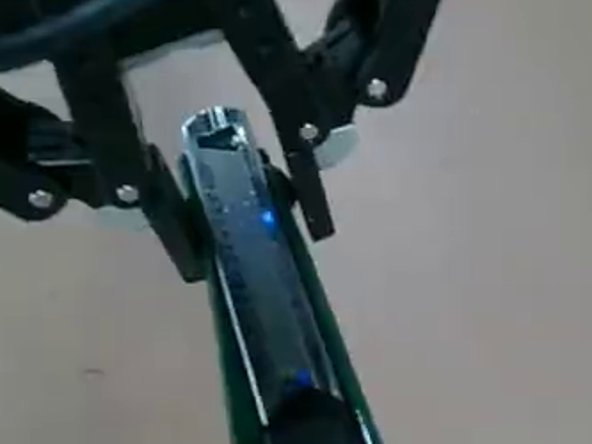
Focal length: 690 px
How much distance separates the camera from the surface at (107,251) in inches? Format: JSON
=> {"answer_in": 24.9}
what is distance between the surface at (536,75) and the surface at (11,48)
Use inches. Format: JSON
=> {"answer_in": 22.4}
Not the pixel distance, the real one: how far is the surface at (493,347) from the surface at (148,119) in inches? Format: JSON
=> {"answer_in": 14.9}
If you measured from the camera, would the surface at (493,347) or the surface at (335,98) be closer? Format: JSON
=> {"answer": "surface at (335,98)"}
